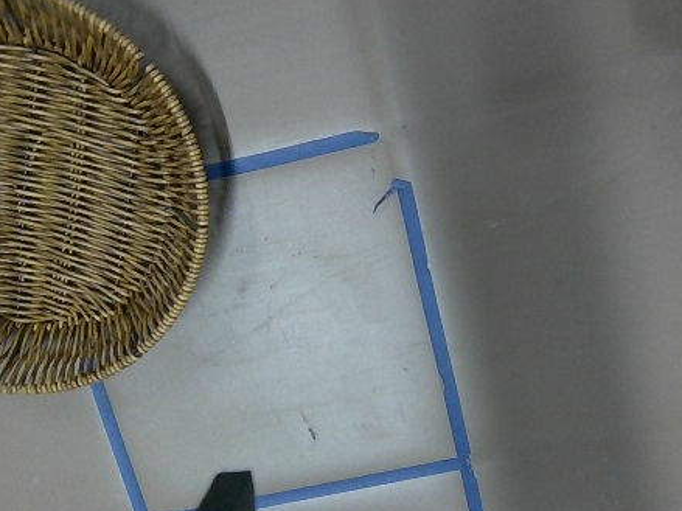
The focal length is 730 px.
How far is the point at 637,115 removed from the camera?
0.435 meters

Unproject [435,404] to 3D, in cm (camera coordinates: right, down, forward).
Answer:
(6.6, 10.4, 50.1)

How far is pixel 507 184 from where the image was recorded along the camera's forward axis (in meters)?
0.455

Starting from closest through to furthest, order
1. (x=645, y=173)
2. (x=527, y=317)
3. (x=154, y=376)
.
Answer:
(x=645, y=173)
(x=527, y=317)
(x=154, y=376)

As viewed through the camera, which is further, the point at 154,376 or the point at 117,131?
the point at 154,376

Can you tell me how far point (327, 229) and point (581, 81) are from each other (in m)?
0.185

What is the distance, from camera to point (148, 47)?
1.493ft

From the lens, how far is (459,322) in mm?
483

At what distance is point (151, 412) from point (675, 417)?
14.41 inches

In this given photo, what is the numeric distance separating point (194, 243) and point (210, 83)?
100 millimetres

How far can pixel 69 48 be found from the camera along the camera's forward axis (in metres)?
0.453

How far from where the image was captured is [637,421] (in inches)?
19.25

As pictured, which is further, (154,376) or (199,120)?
(154,376)

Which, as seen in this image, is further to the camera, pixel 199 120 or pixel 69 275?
pixel 69 275

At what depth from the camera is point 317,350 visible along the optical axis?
1.636ft

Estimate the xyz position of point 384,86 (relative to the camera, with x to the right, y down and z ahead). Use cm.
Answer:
(2.7, -10.4, 44.7)

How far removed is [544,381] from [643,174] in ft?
0.504

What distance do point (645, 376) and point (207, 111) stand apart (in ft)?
1.111

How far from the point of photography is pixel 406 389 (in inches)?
19.69

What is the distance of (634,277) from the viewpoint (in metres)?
0.462

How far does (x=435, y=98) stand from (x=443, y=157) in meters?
0.037

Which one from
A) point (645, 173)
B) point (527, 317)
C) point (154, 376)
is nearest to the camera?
point (645, 173)

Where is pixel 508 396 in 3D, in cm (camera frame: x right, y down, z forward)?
(11.6, 9.8, 49.4)
